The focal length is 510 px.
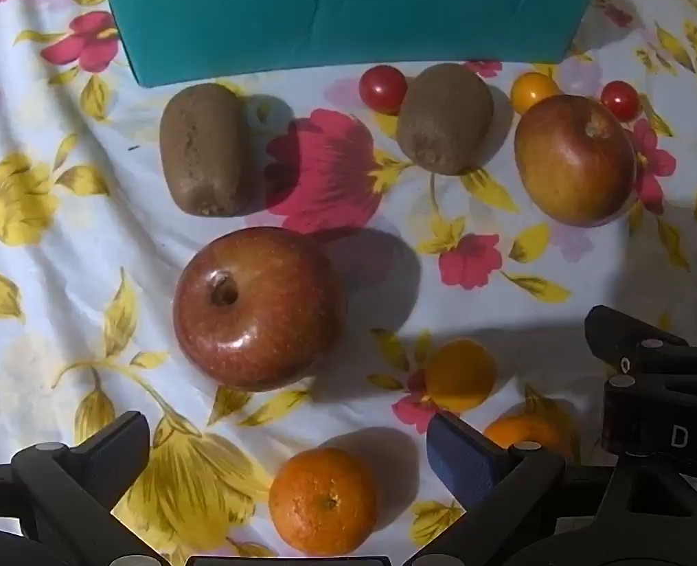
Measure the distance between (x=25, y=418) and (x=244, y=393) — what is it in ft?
0.357

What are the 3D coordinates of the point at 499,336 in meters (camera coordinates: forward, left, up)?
(0.241, -0.074, -0.026)

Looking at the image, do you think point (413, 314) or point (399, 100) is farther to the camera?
point (399, 100)

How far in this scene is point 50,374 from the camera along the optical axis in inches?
8.27

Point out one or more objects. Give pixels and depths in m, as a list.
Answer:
- mandarin (323, 499): 0.177 m

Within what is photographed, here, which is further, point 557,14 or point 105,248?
point 557,14

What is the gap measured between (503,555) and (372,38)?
0.897 feet

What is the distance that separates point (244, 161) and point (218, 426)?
0.400ft

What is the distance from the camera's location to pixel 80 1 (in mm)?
305

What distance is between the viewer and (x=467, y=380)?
0.689 ft

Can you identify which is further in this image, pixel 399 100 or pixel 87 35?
pixel 87 35

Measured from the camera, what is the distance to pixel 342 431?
216 mm

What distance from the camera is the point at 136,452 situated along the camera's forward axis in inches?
4.84

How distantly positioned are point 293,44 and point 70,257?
16.9 cm

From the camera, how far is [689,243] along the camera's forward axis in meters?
0.278

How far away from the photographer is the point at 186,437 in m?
0.210

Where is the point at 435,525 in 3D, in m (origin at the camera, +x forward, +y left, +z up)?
(0.206, -0.041, -0.105)

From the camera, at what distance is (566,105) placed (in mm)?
232
